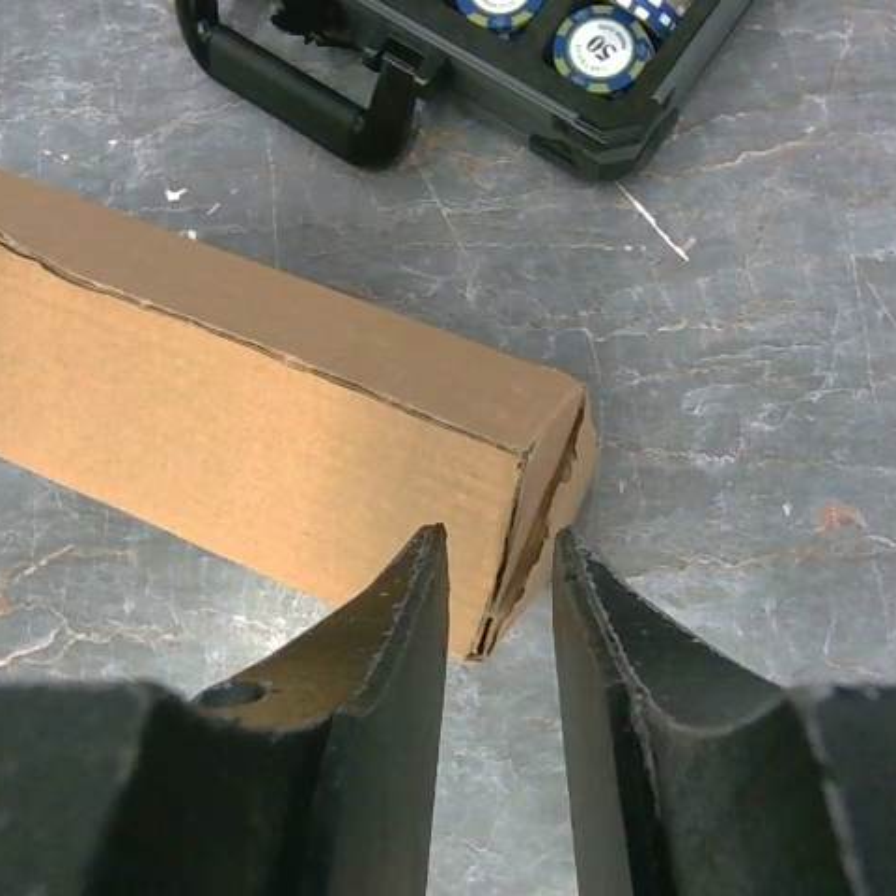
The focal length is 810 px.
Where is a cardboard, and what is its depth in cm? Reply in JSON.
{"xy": [262, 411], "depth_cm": 18.1}
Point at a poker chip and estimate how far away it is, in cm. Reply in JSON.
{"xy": [602, 47], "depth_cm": 33.7}
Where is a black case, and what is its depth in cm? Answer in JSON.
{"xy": [426, 47], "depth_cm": 34.1}
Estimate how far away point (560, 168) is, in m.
0.386
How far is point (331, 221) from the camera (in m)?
0.392
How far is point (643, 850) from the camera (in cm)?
6.1
